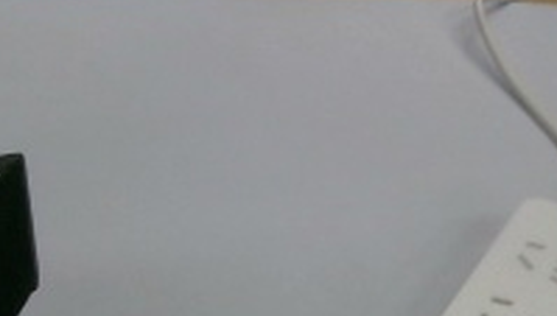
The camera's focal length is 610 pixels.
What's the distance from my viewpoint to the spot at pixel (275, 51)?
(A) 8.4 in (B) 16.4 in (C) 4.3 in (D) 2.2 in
B
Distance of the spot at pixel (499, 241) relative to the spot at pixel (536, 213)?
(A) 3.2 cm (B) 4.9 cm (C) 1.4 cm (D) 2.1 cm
A
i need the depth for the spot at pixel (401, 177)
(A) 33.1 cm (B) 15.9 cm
A
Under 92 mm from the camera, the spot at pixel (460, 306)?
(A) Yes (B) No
B
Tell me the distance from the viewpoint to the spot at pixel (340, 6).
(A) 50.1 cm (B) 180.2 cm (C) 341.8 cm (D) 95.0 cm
A
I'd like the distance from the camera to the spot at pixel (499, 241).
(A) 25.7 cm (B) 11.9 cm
A
